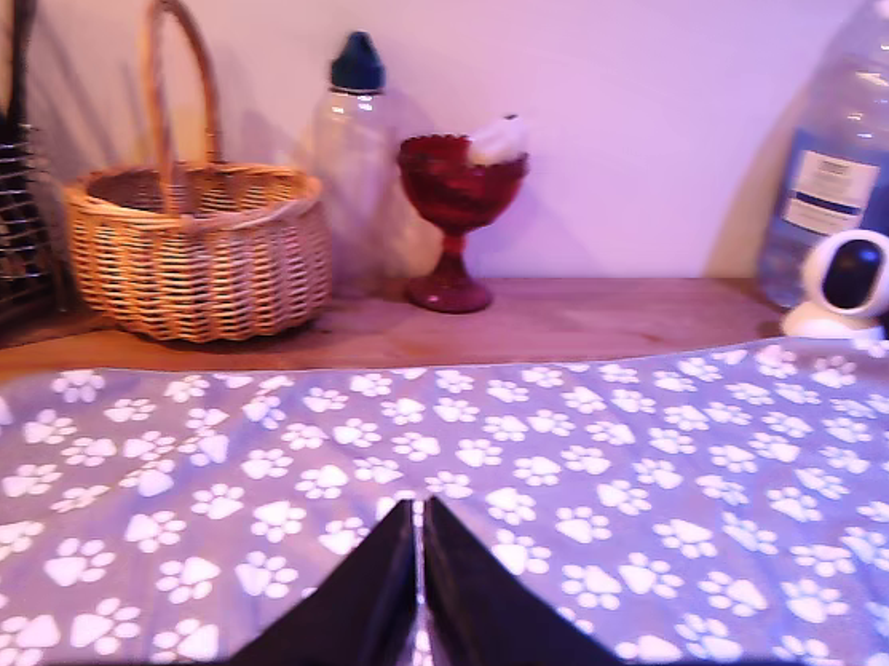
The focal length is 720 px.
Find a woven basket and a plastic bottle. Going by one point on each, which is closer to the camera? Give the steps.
Woven basket: at (203, 251), depth ≈ 57.0 cm
Plastic bottle: at (353, 139), depth ≈ 69.6 cm
Comparison: 57.0 < 69.6
Answer: woven basket
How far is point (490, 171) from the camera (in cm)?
64.6
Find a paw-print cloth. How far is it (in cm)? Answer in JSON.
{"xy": [693, 502], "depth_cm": 47.0}
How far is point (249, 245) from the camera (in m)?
0.582
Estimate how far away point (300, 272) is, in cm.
61.9
